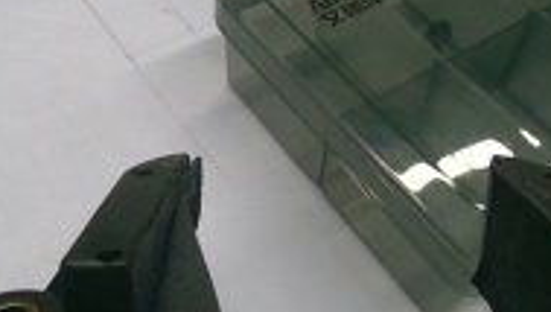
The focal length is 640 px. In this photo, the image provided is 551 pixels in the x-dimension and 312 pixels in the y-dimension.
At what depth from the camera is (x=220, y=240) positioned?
0.707 ft

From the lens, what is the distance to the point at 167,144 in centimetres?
23.9

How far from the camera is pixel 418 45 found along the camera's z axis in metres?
0.217

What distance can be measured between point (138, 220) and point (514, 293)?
55 mm

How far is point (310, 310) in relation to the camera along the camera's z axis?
0.665 feet

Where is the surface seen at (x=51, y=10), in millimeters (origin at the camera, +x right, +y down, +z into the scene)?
(-98, -63, 278)

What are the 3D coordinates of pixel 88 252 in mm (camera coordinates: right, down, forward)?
(-22, 11, 75)

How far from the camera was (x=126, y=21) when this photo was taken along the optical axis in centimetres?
27.6

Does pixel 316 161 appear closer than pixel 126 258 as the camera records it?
No

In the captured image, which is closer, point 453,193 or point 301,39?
point 453,193

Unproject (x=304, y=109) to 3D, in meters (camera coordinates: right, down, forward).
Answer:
(0.009, -0.015, 0.203)

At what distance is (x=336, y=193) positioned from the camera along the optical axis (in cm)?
21.9

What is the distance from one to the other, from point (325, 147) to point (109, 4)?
132mm

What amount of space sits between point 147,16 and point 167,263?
20.9 cm

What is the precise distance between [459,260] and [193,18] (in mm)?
166

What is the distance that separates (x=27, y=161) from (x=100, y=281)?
0.173 m

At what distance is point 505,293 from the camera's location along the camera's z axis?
0.309 ft

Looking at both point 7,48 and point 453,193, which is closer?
point 453,193

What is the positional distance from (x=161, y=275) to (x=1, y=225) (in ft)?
0.487

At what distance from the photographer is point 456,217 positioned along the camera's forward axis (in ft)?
0.561

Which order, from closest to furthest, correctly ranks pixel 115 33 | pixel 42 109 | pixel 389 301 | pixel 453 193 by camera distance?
pixel 453 193
pixel 389 301
pixel 42 109
pixel 115 33

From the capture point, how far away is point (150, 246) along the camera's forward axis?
8.1cm

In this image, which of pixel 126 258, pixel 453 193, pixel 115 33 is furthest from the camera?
pixel 115 33
